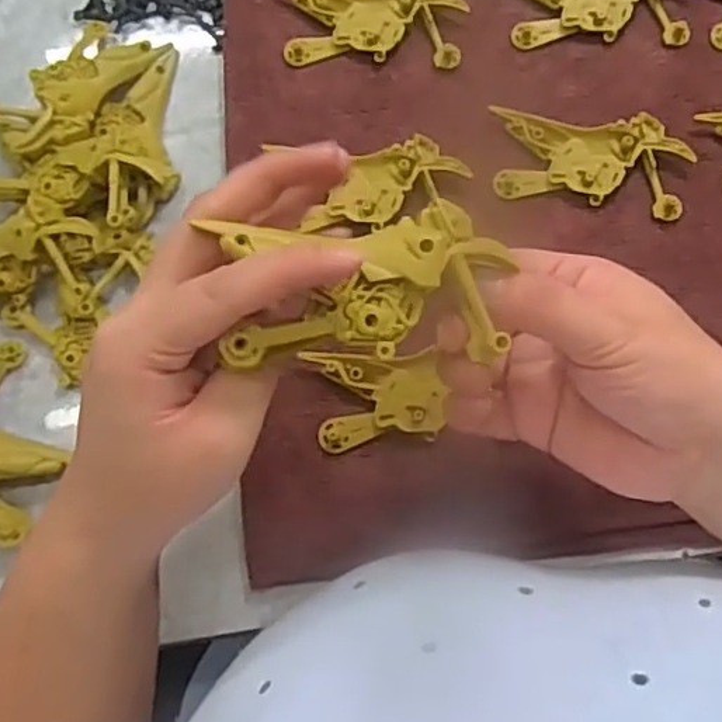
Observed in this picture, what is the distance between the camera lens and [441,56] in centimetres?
42.0

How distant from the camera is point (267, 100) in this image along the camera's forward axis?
16.93 inches

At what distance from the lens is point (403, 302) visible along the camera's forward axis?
261 millimetres

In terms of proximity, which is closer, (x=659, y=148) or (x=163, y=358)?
(x=163, y=358)

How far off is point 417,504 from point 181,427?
0.536 feet

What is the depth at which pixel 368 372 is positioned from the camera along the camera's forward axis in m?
0.395

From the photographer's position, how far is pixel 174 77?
446 mm

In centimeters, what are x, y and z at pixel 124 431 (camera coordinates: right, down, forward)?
(-7.2, 2.0, 25.5)

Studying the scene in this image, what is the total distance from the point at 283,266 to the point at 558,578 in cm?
16.4

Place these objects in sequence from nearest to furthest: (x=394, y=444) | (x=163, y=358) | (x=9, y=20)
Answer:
(x=163, y=358) → (x=394, y=444) → (x=9, y=20)

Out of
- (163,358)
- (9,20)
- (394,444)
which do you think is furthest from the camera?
(9,20)

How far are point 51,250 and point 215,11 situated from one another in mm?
171

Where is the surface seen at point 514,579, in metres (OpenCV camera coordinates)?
(0.059, 0.081, 0.310)

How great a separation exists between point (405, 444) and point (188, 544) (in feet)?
0.365

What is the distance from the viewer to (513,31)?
42.2 cm

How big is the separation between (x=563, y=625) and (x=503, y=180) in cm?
22.4

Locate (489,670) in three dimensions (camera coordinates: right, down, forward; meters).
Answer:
(0.043, 0.099, 0.270)

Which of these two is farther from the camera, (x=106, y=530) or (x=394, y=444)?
(x=394, y=444)

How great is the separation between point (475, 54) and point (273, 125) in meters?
0.120

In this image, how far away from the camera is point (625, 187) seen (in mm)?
403

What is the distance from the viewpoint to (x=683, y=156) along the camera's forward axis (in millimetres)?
395

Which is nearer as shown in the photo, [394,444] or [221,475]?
[221,475]

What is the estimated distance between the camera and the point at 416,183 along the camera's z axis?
408mm
